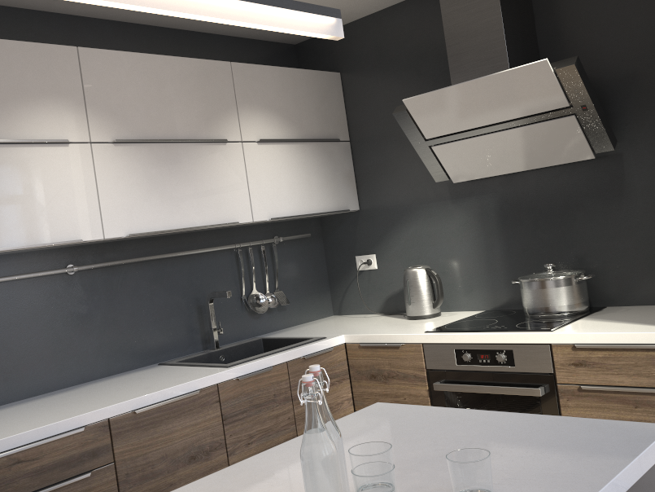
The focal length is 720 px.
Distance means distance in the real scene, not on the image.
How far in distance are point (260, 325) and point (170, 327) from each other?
1.93 feet

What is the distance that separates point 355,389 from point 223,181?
118 cm

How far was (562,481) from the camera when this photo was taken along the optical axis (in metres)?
1.32

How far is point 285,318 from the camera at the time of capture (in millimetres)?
4062

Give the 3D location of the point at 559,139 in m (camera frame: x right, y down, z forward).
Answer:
(1.00, -0.46, 3.15)

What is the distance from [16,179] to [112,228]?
0.43 metres

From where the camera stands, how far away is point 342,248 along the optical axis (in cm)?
425

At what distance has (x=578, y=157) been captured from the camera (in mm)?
3181

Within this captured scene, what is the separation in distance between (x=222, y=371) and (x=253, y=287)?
0.97 metres

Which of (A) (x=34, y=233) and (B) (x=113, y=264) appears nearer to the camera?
(A) (x=34, y=233)

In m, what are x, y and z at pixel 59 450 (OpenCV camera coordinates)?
(-0.90, 0.68, 2.41)

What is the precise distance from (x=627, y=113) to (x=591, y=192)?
0.37m

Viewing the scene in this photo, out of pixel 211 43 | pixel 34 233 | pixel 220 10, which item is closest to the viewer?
pixel 220 10

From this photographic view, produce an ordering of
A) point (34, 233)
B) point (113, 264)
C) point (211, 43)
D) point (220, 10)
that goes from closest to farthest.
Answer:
1. point (220, 10)
2. point (34, 233)
3. point (113, 264)
4. point (211, 43)

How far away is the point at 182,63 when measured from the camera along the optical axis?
10.8ft

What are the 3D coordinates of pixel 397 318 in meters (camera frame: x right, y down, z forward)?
(0.37, 0.38, 3.85)

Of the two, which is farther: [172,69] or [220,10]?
[172,69]

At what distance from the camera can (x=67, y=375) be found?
10.1 feet

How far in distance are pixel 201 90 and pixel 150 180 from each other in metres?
0.54

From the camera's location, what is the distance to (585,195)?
10.7 feet

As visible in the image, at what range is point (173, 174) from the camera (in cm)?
320

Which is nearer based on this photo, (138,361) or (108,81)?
(108,81)

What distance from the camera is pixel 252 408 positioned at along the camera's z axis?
3.05 m
